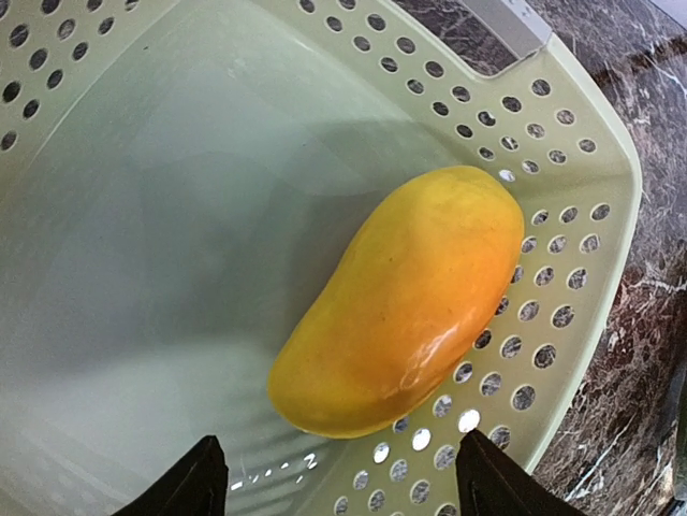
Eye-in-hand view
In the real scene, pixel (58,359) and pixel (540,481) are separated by 0.29 m, point to point.
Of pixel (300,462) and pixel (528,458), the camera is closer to pixel (528,458).
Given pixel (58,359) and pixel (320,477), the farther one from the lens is pixel (320,477).
